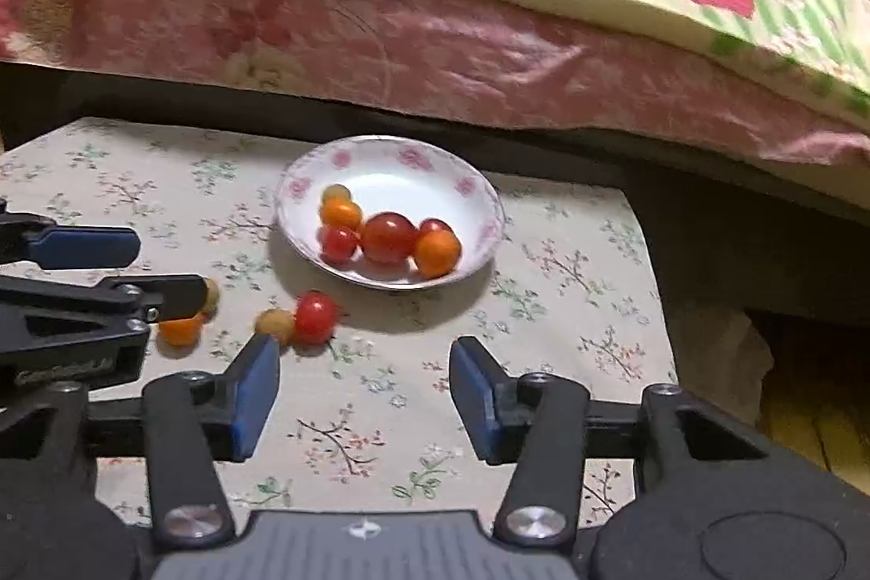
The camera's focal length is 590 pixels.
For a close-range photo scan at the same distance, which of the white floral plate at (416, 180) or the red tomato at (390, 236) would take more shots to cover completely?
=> The white floral plate
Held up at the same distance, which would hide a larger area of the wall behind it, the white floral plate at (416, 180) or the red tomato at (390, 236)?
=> The white floral plate
